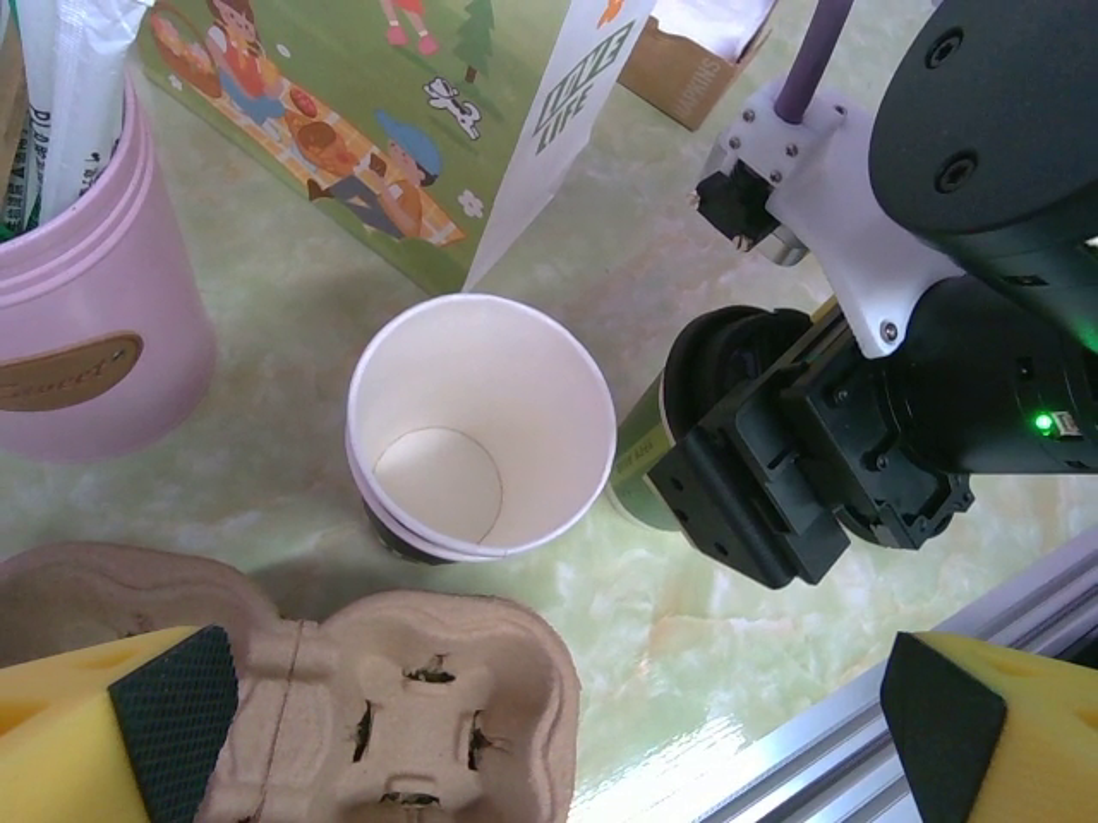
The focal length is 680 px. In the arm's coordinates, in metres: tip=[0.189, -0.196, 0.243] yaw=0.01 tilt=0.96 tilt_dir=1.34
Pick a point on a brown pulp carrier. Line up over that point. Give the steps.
Brown pulp carrier: at (361, 703)
Spot straight below the gripper: (397, 673)
Offset right in the picture ≈ -0.013 m
Offset up in the picture ≈ -0.012 m
Picture right, in the arm's axes = (cos(yaw), sin(yaw)) = (cos(0.01), sin(0.01)) = (1.000, 0.010)
Picture up, in the arm's axes = (-sin(yaw), cos(yaw)) = (-0.010, 1.000)
Move = offset right × picture right + offset up × picture up = -0.013 × (1.000, 0.010) + (-0.012) × (-0.010, 1.000) = (-0.013, -0.012) m
Target = tip + move = (0.189, -0.196) + (-0.013, -0.012) = (0.176, -0.208) m
Distance to move = √((-0.013)² + (-0.012)²) = 0.018 m
Lined up already (within 0.02 m)? 0.018 < 0.02, so yes
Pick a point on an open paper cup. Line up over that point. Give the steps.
Open paper cup: at (481, 429)
Spot straight below the gripper: (397, 673)
Offset right in the picture ≈ 0.027 m
Offset up in the picture ≈ 0.107 m
Picture right, in the arm's axes = (cos(yaw), sin(yaw)) = (cos(0.01), sin(0.01)) = (1.000, 0.010)
Picture up, in the arm's axes = (-sin(yaw), cos(yaw)) = (-0.010, 1.000)
Move = offset right × picture right + offset up × picture up = 0.027 × (1.000, 0.010) + 0.107 × (-0.010, 1.000) = (0.026, 0.107) m
Target = tip + move = (0.189, -0.196) + (0.026, 0.107) = (0.215, -0.089) m
Distance to move = √(0.026² + 0.107²) = 0.110 m
Lined up already (within 0.02 m)? 0.110 ≥ 0.02, so no
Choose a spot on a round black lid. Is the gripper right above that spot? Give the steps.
Round black lid: at (707, 369)
Spot straight below the gripper: (397, 673)
Offset right in the picture ≈ 0.096 m
Offset up in the picture ≈ 0.108 m
Picture right, in the arm's axes = (cos(yaw), sin(yaw)) = (cos(0.01), sin(0.01)) = (1.000, 0.010)
Picture up, in the arm's axes = (-sin(yaw), cos(yaw)) = (-0.010, 1.000)
Move = offset right × picture right + offset up × picture up = 0.096 × (1.000, 0.010) + 0.108 × (-0.010, 1.000) = (0.095, 0.109) m
Target = tip + move = (0.189, -0.196) + (0.095, 0.109) = (0.284, -0.087) m
Distance to move = √(0.095² + 0.109²) = 0.145 m
Lined up (within 0.02 m)? 0.145 ≥ 0.02, so no
